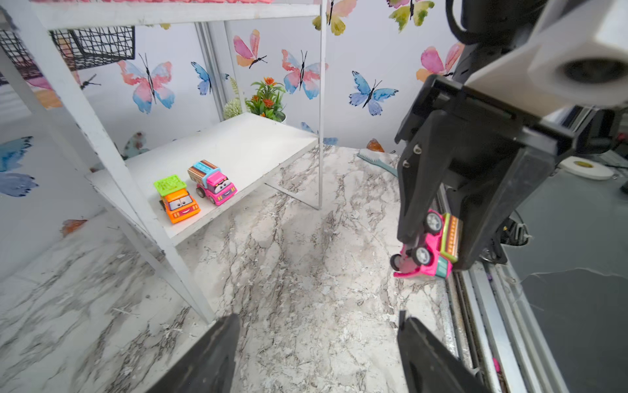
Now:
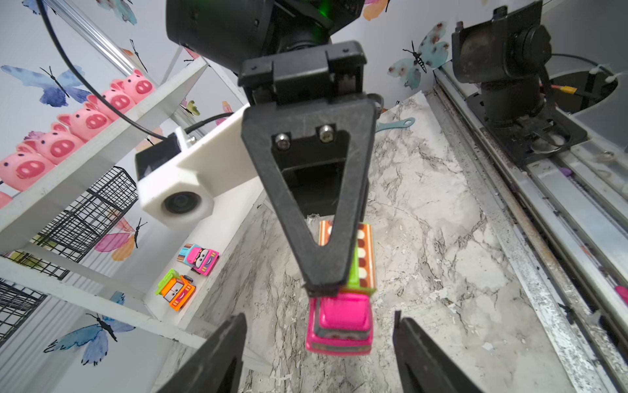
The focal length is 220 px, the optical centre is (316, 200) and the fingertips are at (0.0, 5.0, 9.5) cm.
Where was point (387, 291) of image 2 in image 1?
[349, 297]
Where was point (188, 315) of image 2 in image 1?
[184, 234]
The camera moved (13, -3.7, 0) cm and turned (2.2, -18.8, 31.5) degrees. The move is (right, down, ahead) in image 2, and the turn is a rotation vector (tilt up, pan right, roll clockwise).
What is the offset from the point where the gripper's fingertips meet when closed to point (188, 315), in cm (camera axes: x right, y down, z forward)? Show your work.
Match in image 1: (184, 234)
Lens distortion: small
Corrected for the turn = (184, 234) rotated by (-2.2, 18.8, -31.5) degrees = (299, 278)
Shift in x = 299 − 188 = 111 px
Pixels from centre = 299 − 316 = -17 px
Depth = (focal length × move right − pixels from centre × move ahead) / shift = (220 × 13 − (-17) × 0) / 111 = (2860 − 0) / 111 = 2860 / 111 = 25.8 cm
Right of the camera ≈ -15.1 cm
Down from the camera ≈ 12.7 cm
Offset = (right, down, depth) − fingertips = (-15.1, 12.7, 25.8) − (0.0, 5.0, 9.5) = (-15.1, 7.7, 16.3) cm
Between the fingers? no
